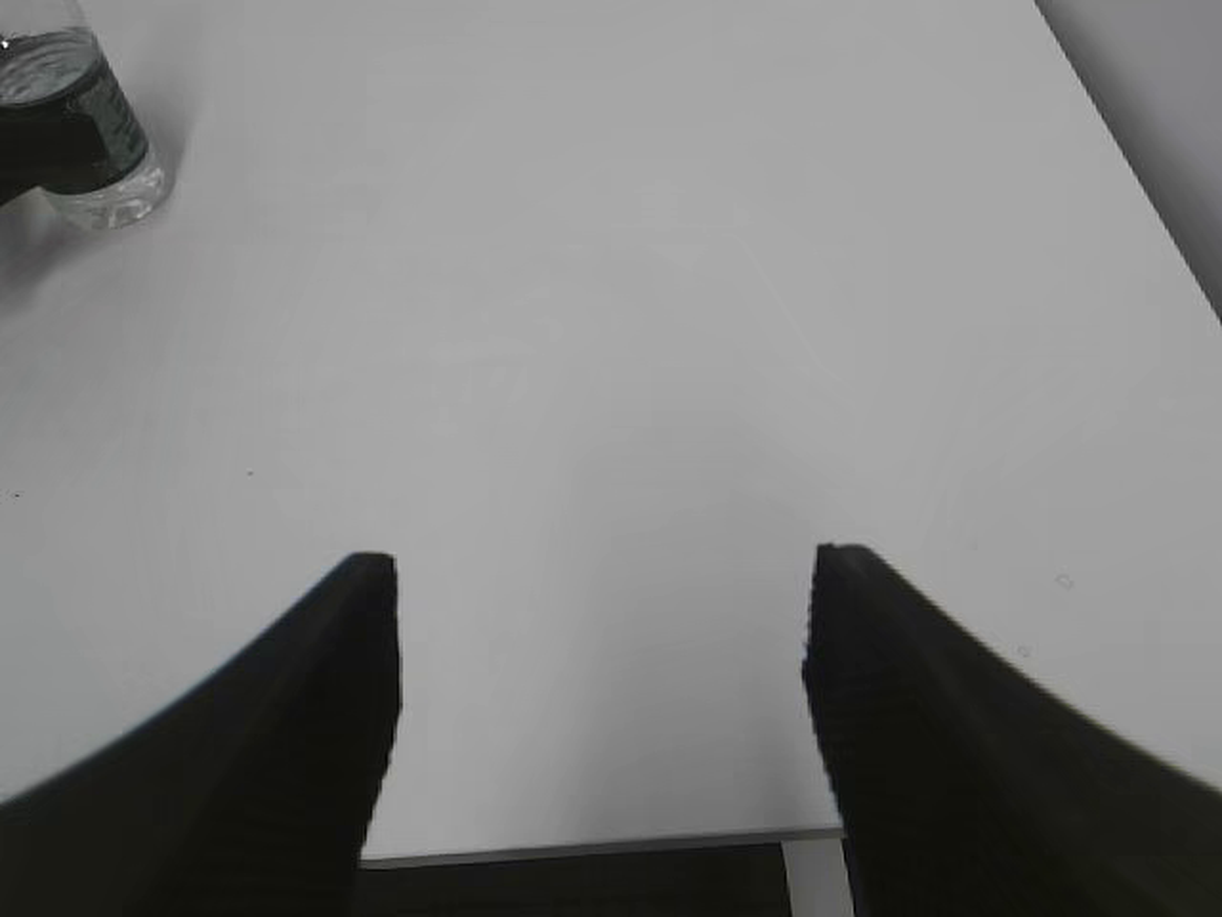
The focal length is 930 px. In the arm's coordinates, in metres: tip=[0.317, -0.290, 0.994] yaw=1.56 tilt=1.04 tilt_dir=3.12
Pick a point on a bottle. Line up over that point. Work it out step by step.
Bottle: at (58, 75)
Where the gripper would land: (581, 905)
Gap right in the picture ≈ -0.242 m
Gap up in the picture ≈ 0.335 m
Picture right, in the arm's axes = (cos(yaw), sin(yaw)) = (cos(1.56), sin(1.56)) = (0.011, 1.000)
Picture up, in the arm's axes = (-sin(yaw), cos(yaw)) = (-1.000, 0.011)
Move = gap right · picture right + gap up · picture up = -0.242 · (0.011, 1.000) + 0.335 · (-1.000, 0.011) = (-0.338, -0.238) m
Goal = tip + move = (0.317, -0.290) + (-0.338, -0.238) = (-0.021, -0.528) m
Distance to move = √((-0.338)² + (-0.238)²) = 0.413 m
Lined up before moving (within 0.02 m)? 0.413 ≥ 0.02, so no
